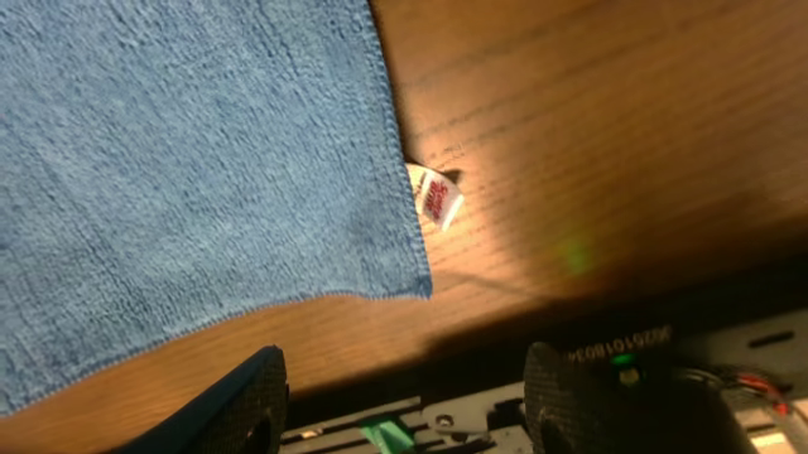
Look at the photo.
**How far ahead, along the approach direction, is the blue cloth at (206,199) from the gripper fingers? Roughly is fine. Reply in plain English.**
The approach depth from the fingertips to the blue cloth is about 0.08 m.

**which way to nudge the arm for the blue cloth, left or right
Reply in plain English.**
Measured against the claw, the blue cloth lies left.

